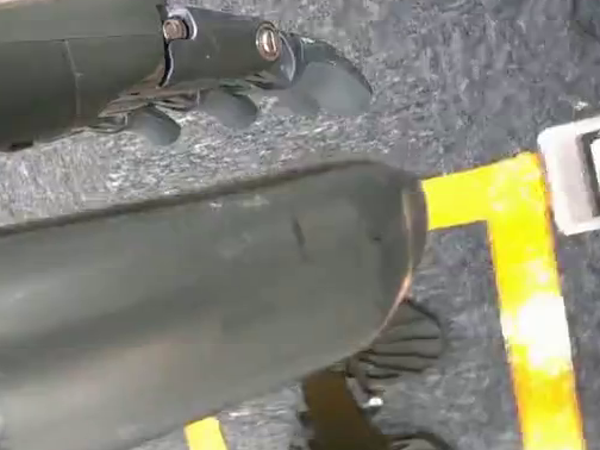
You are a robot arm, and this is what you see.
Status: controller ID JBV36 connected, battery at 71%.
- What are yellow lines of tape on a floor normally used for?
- They are normally used to mark out areas or boundaries on the floor.
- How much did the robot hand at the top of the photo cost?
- I can't tell from the photo how much the robot hand cost.
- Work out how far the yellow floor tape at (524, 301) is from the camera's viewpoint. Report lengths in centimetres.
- roughly 63.3 cm
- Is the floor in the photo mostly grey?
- Yes, the floor is mostly grey.
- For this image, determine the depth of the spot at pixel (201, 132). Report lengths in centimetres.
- roughly 71.7 cm
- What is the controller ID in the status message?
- The controller ID is JBV36.
